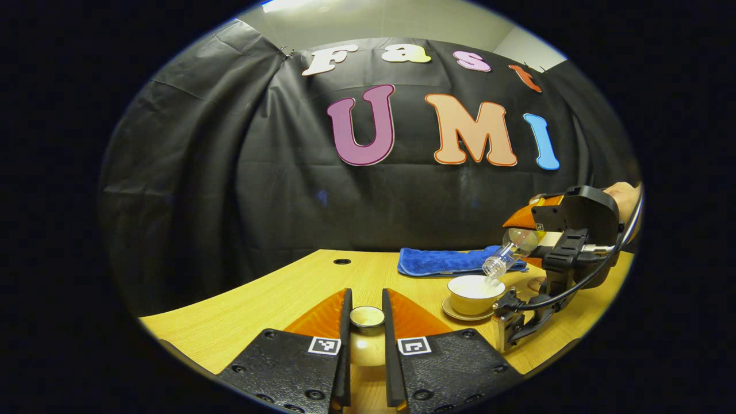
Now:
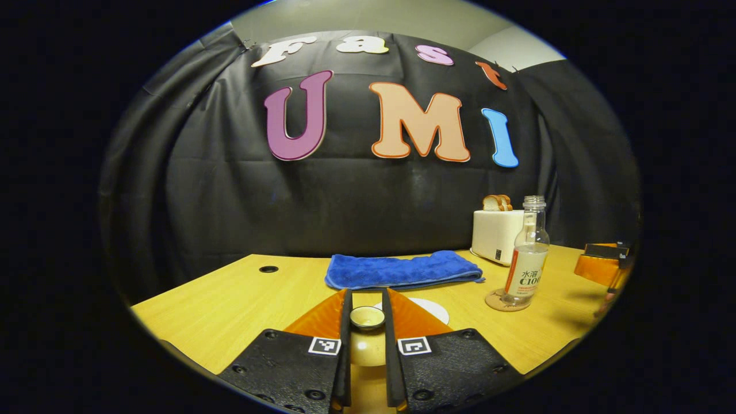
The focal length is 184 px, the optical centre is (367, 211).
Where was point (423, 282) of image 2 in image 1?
[480, 269]
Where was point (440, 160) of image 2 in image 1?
[492, 165]
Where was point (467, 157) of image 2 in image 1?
[514, 162]
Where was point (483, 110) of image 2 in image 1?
[525, 116]
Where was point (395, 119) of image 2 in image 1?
[452, 129]
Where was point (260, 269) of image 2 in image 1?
[334, 261]
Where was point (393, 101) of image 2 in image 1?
[447, 112]
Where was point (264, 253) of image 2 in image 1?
[332, 248]
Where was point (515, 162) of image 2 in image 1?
[556, 165]
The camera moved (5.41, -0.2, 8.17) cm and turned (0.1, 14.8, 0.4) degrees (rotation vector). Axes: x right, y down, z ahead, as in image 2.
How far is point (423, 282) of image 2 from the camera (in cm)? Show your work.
In image 1: (480, 269)
Lens distortion: too large to triangulate
Depth by eye ~ 30.3 cm
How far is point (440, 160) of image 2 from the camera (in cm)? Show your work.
In image 1: (492, 165)
Lens distortion: too large to triangulate
Depth by eye ~ 53.0 cm
